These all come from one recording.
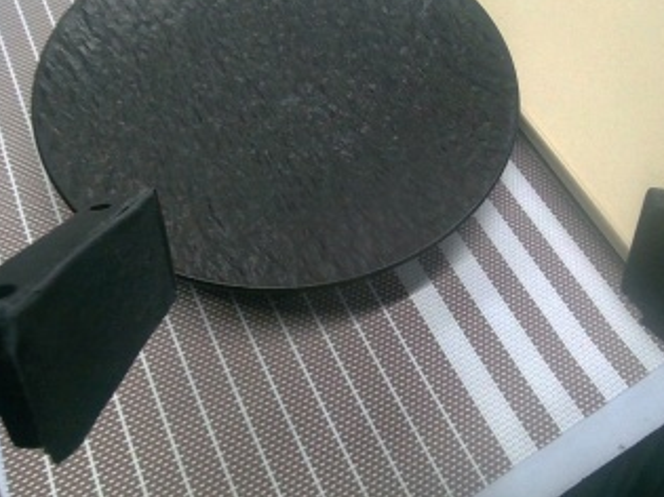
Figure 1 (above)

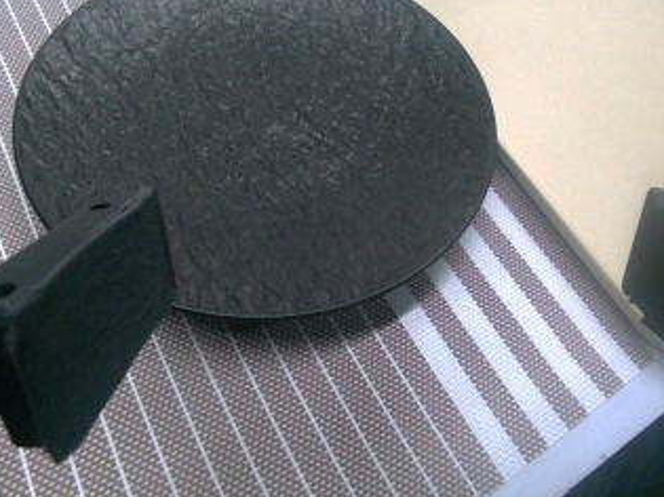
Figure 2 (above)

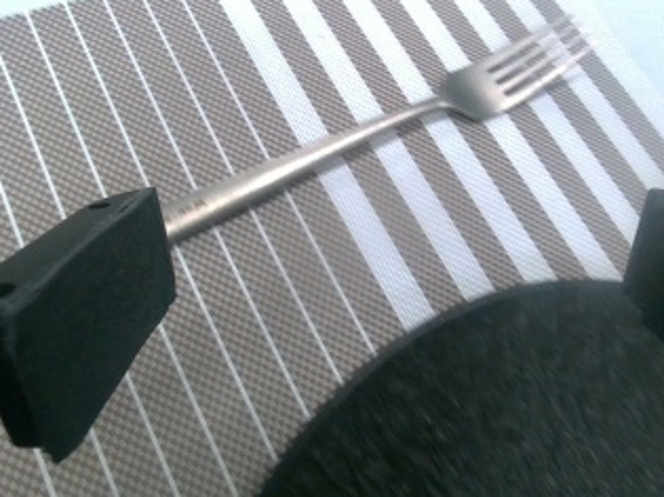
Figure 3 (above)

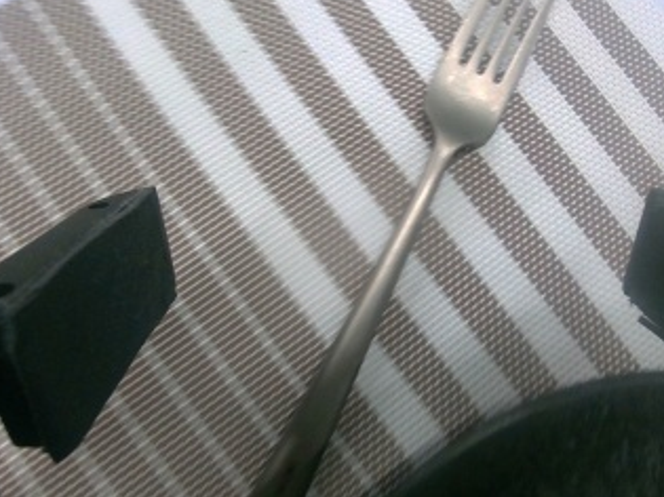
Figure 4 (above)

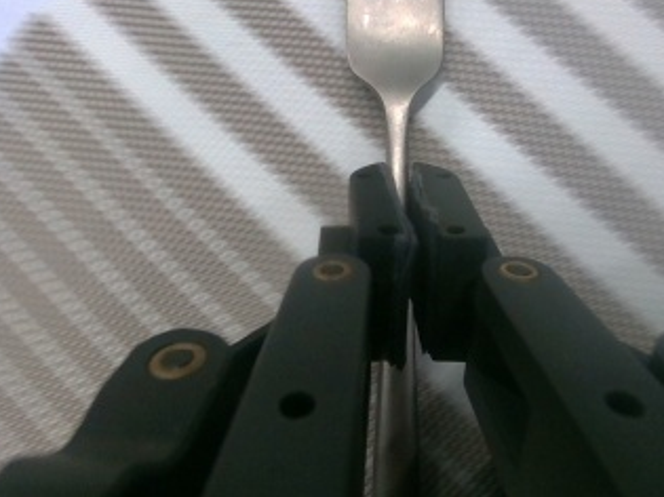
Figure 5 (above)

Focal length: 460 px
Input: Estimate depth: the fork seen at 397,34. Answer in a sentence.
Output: It's roughly 101 mm from the lens.
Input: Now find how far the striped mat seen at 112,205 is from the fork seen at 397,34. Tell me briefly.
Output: approx 83 mm
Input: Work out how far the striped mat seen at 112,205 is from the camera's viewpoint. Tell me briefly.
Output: 123 mm, roughly.
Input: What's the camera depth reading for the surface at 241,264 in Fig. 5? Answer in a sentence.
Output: Its depth is about 117 mm.
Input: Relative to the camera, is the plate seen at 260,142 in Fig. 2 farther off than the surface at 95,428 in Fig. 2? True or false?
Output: True
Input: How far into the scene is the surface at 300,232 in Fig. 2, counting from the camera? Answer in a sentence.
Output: I'd say 191 mm.
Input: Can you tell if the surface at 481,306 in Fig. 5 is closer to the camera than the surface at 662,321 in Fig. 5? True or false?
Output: True
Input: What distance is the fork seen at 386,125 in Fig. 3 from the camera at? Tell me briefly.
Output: Approximately 161 mm.
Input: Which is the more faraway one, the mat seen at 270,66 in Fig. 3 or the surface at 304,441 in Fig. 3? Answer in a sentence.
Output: The mat seen at 270,66 in Fig. 3 is further away.
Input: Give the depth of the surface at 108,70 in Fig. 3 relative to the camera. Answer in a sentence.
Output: It's about 156 mm away.
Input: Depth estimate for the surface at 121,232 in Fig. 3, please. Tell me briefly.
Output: Around 74 mm.
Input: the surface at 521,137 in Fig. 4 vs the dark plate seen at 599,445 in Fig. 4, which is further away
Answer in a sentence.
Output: The surface at 521,137 in Fig. 4, it's more distant.
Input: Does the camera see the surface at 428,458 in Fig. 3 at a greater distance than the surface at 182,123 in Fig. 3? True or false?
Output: False
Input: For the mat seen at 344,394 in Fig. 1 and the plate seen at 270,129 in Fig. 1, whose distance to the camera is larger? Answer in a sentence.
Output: The more distant is the plate.
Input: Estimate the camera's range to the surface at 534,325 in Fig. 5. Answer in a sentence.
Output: The surface at 534,325 in Fig. 5 sits about 63 mm away.
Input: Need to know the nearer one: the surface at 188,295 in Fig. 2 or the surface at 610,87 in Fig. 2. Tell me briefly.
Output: Should be the surface at 188,295 in Fig. 2.
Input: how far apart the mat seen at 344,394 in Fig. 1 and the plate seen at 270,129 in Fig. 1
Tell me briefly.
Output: Around 119 mm, point to point.
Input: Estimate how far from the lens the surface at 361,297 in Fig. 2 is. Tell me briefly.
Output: About 170 mm from the camera.
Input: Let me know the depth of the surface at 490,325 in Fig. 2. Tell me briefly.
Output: 193 mm or so.
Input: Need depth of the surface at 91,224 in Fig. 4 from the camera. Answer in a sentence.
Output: It's about 73 mm away.
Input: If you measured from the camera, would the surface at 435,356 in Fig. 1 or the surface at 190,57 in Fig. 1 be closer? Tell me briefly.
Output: The surface at 435,356 in Fig. 1, it seems.
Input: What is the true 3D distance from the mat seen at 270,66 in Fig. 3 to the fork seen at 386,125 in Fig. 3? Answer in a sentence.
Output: It's about 46 mm.
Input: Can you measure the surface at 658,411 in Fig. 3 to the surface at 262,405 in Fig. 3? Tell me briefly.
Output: Just about 113 mm.
